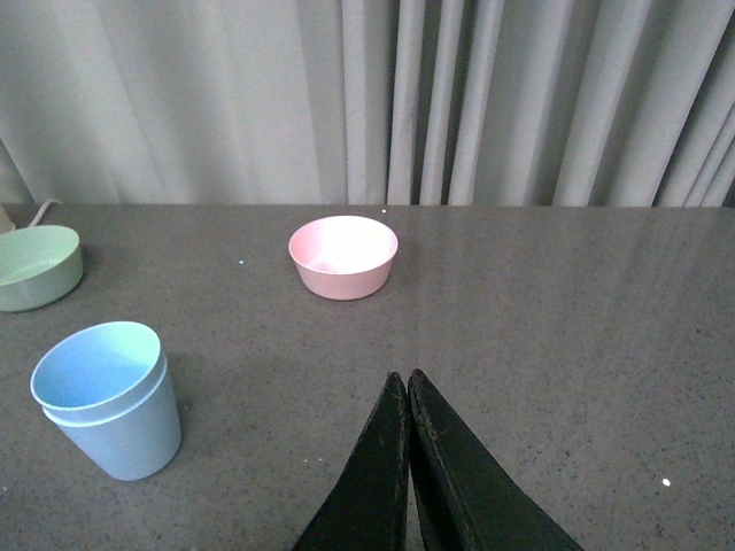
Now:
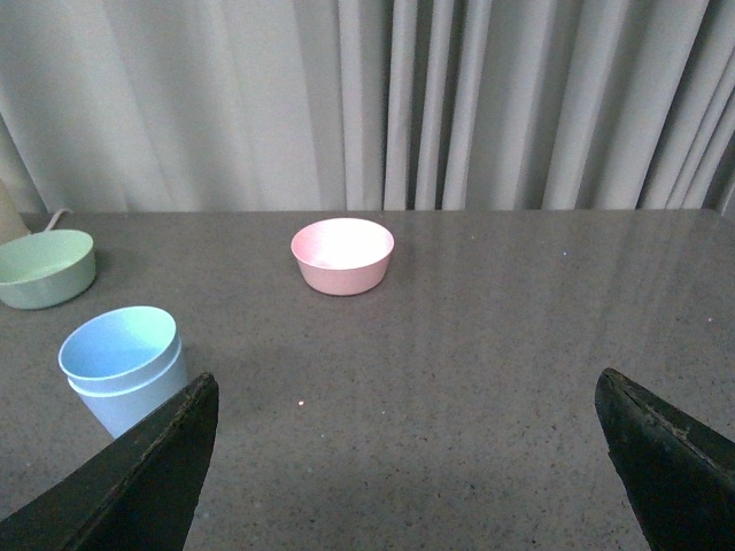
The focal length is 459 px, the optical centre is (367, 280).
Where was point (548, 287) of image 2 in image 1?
[560, 293]
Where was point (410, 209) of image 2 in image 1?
[415, 203]
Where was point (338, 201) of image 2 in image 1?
[339, 193]
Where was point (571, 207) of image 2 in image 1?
[584, 203]
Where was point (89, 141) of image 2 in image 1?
[76, 129]
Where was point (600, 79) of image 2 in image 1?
[621, 69]
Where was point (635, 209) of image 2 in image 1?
[652, 206]
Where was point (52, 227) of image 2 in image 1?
[38, 221]
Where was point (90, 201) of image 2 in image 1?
[79, 191]
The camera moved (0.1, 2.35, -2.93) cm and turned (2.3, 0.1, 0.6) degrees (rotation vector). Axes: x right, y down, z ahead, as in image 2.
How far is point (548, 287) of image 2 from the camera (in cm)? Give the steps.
Same point in image 1: (560, 293)
Lens distortion: small
With the camera's turn undone = (560, 293) rotated by (-2.3, -0.1, -0.6) degrees = (560, 309)
Shift in y = 309 - 287 = 22 px
Pixels from centre = 309 - 280 = 29 px
Depth = (focal length * move down - pixels from centre * move ahead) / shift = (459 * 2.35 - 29 * (-2.93)) / 22 = (1078.65 - (-84.97)) / 22 = 1163.62 / 22 = 52.9 cm
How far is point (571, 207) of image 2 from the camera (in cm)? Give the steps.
Same point in image 1: (584, 203)
Lens distortion: small
With the camera's turn undone = (584, 203) rotated by (-2.3, -0.1, -0.6) degrees = (581, 220)
Shift in y = 220 - 207 = 13 px
Pixels from centre = 220 - 280 = -60 px
Depth = (focal length * move down - pixels from centre * move ahead) / shift = (459 * 2.35 - (-60) * (-2.93)) / 13 = (1078.65 - 175.8) / 13 = 902.85 / 13 = 69.5 cm
